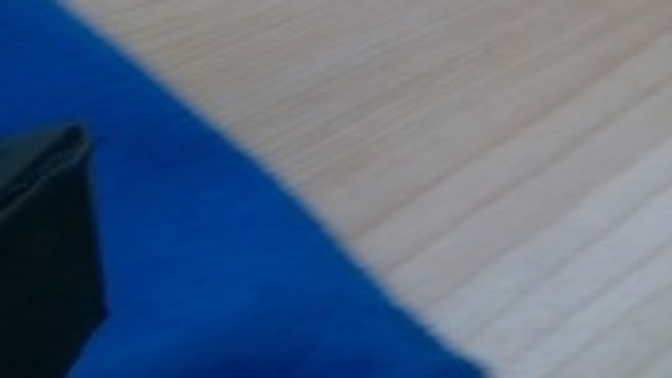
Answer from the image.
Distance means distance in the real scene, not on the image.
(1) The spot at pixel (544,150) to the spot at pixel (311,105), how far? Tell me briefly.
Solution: Around 0.054m, point to point.
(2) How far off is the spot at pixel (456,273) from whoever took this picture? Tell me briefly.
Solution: The depth is 0.167m.
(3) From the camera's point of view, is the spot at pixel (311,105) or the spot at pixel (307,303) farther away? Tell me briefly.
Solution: The spot at pixel (311,105) sits farther back.
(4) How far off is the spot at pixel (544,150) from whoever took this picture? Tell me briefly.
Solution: The camera is 0.182m from the spot at pixel (544,150).
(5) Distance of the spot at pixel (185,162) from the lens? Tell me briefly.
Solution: It's about 0.177m away.
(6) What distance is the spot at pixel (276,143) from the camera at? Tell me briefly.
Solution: 0.185m.
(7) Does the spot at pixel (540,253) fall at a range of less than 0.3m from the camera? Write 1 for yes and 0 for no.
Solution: 1
